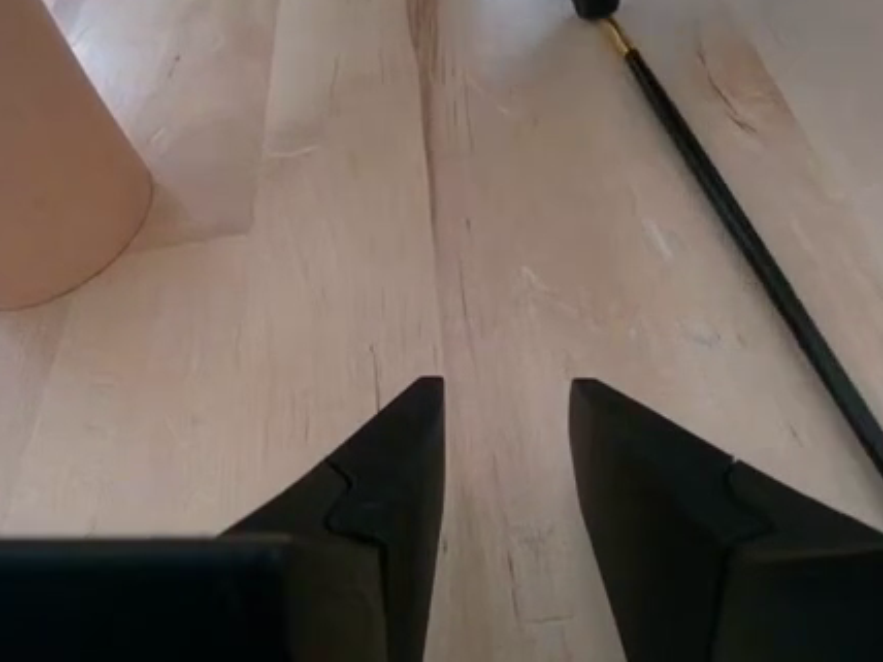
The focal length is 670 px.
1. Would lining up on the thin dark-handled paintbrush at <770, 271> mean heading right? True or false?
true
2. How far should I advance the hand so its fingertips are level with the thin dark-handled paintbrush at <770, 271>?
3.6 cm more.
